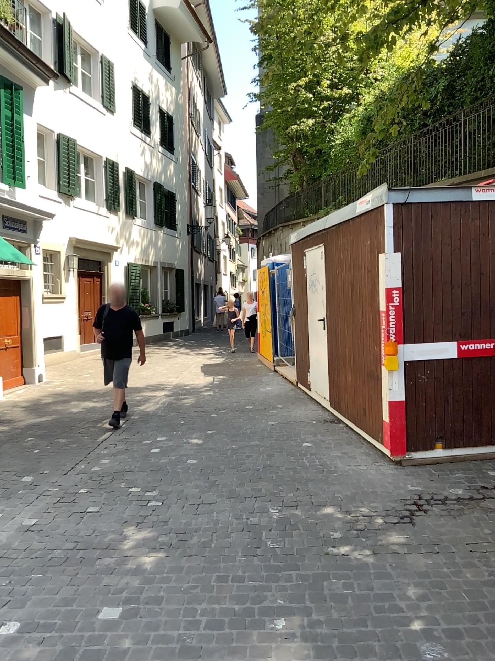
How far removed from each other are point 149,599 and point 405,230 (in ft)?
11.7

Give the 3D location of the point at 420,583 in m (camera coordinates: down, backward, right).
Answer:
(1.36, -2.94, 0.92)

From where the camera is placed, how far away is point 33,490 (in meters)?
4.57

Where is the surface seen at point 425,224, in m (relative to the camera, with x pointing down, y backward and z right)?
(-0.92, -4.86, 1.56)

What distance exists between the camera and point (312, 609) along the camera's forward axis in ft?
9.04

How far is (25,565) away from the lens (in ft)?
11.0

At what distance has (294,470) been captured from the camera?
16.0 ft

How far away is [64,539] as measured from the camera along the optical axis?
3656 mm

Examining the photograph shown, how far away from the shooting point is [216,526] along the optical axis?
377 cm

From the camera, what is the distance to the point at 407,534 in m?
3.52

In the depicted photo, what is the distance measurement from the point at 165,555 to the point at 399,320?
2.78 meters

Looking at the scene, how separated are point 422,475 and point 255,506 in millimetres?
1494

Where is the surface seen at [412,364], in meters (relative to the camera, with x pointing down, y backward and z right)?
(0.31, -4.87, 1.45)

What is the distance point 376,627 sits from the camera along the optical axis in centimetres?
259

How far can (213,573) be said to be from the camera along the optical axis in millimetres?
3143
